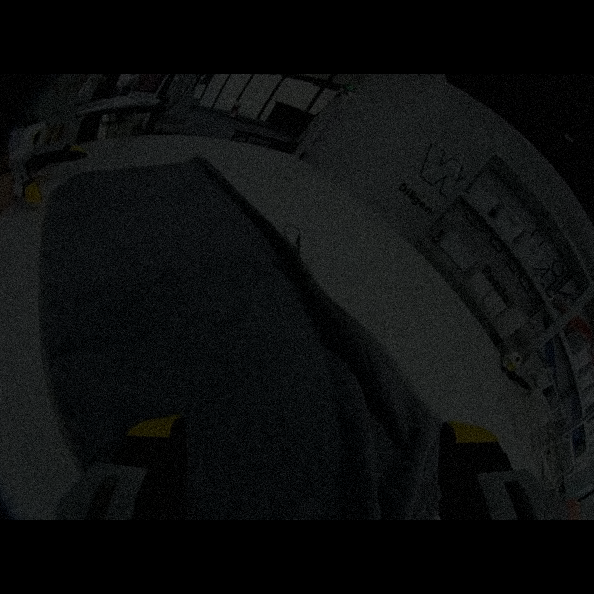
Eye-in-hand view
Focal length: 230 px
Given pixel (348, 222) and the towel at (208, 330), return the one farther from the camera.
pixel (348, 222)
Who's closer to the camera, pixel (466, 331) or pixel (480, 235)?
pixel (466, 331)
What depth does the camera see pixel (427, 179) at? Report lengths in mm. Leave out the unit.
1973
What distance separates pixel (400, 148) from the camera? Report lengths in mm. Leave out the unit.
1987
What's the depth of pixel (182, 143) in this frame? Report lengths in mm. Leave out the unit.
519
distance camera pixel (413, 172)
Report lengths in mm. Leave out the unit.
2031
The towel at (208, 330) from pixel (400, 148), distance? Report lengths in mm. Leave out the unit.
2772
